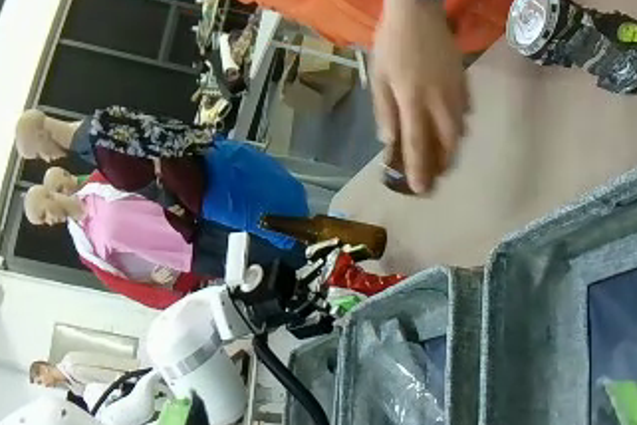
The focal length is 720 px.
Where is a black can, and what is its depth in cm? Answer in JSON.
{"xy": [552, 30], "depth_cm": 51.9}
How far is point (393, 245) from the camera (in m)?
1.051
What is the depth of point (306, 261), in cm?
98.2
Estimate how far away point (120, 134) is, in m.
2.240
